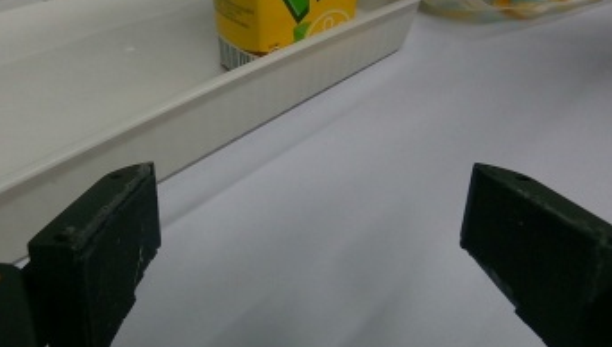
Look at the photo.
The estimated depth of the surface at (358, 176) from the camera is 18.3 cm.
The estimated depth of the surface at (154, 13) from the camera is 25.4 cm.
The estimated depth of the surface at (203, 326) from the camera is 13.1 cm.
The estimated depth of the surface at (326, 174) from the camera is 18.2 cm.
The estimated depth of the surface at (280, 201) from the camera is 16.9 cm.
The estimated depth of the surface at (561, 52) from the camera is 27.7 cm.
